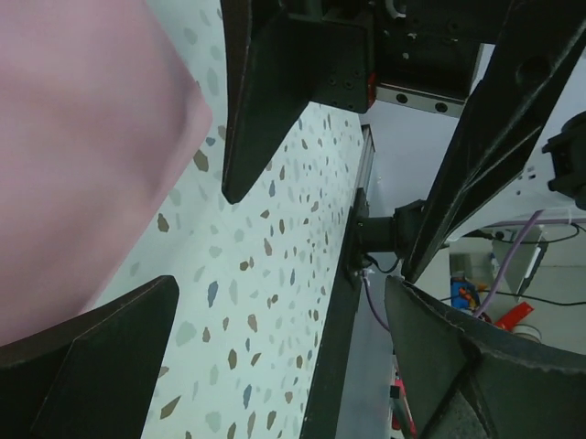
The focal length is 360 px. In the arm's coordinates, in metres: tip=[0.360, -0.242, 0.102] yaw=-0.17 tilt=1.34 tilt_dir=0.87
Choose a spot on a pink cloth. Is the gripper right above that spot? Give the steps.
Pink cloth: pixel (106, 114)
Going straight down, the gripper lands at: (117, 279)
Error right in the picture ≈ -0.017 m
Error up in the picture ≈ 0.085 m
Picture right, in the arm's axes = (cos(yaw), sin(yaw)) = (cos(-0.17), sin(-0.17)) = (0.986, -0.169)
Picture up, in the arm's axes = (-sin(yaw), cos(yaw)) = (0.169, 0.986)
Move = error right · picture right + error up · picture up = -0.017 · (0.986, -0.169) + 0.085 · (0.169, 0.986) = (-0.002, 0.087) m
Target = tip + move = (0.360, -0.242) + (-0.002, 0.087) = (0.358, -0.155) m
Length of the move = √((-0.002)² + 0.087²) = 0.087 m
Lined up (within 0.02 m)? 0.087 ≥ 0.02, so no
